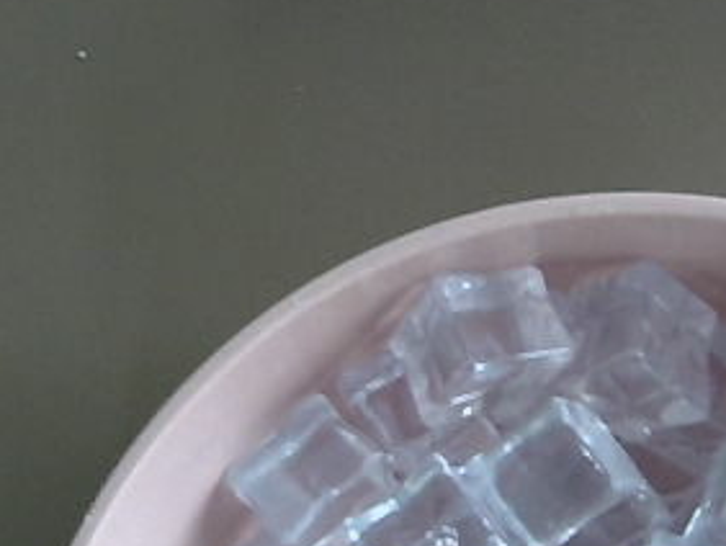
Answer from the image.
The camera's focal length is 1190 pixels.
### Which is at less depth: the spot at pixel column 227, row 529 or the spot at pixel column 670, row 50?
Weighing the spot at pixel column 227, row 529 against the spot at pixel column 670, row 50 for camera distance, the nearer is the spot at pixel column 227, row 529.

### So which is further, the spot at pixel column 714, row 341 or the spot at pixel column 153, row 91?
Between the spot at pixel column 714, row 341 and the spot at pixel column 153, row 91, the greater distance from the camera belongs to the spot at pixel column 153, row 91.

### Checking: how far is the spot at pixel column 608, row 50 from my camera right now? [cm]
The spot at pixel column 608, row 50 has a depth from the camera of 28.2 centimeters.

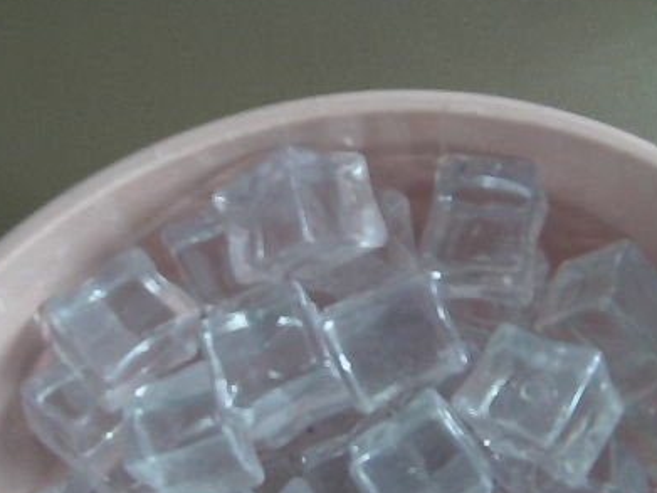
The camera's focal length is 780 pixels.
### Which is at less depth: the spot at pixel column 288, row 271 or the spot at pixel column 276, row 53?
Weighing the spot at pixel column 288, row 271 against the spot at pixel column 276, row 53 for camera distance, the nearer is the spot at pixel column 288, row 271.

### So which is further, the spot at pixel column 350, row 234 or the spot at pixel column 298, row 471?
Between the spot at pixel column 350, row 234 and the spot at pixel column 298, row 471, the greater distance from the camera belongs to the spot at pixel column 298, row 471.

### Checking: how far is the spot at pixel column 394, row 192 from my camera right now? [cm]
The spot at pixel column 394, row 192 has a depth from the camera of 15.9 centimeters.

